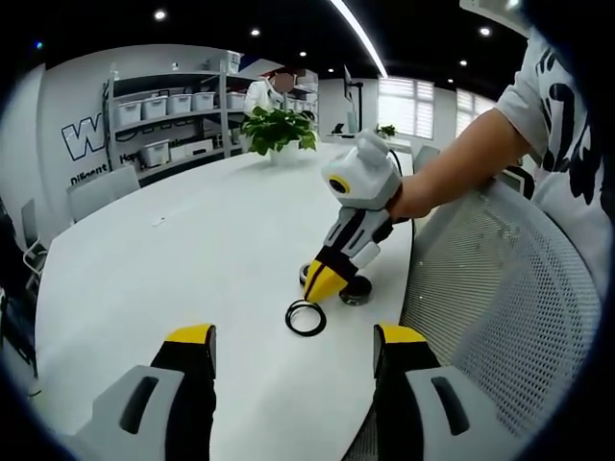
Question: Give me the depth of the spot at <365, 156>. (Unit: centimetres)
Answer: 19.2

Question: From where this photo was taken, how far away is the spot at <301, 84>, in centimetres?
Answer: 345.4

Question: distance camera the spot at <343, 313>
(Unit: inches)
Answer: 9.3

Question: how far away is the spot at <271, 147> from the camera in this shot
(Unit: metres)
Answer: 0.875

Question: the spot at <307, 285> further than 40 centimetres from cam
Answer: Nope

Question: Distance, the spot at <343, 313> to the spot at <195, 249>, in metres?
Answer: 0.299

